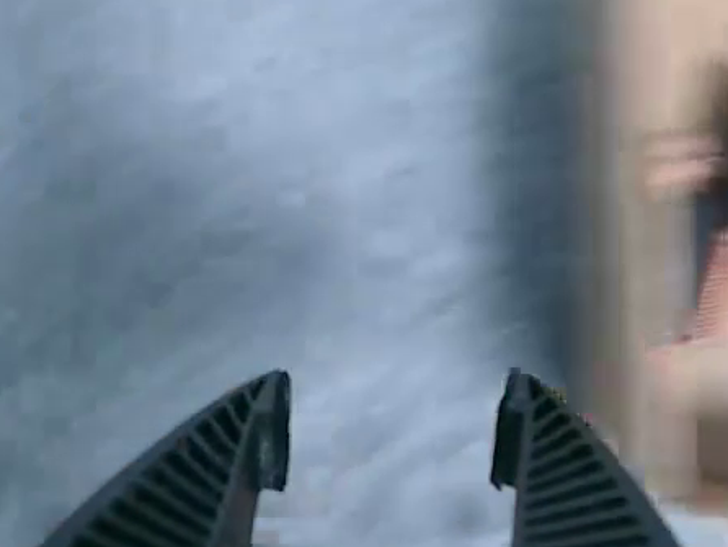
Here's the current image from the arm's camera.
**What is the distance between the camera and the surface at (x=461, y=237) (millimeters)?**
The camera is 196 millimeters from the surface at (x=461, y=237).

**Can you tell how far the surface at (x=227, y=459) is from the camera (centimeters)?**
The camera is 10.6 centimeters from the surface at (x=227, y=459).

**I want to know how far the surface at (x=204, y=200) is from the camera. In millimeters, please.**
Maybe 201 millimeters.

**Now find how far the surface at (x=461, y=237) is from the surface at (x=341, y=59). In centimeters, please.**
I get 6.1 centimeters.

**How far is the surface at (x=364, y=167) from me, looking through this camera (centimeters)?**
Roughly 20.1 centimeters.

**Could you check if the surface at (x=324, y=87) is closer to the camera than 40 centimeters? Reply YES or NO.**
YES

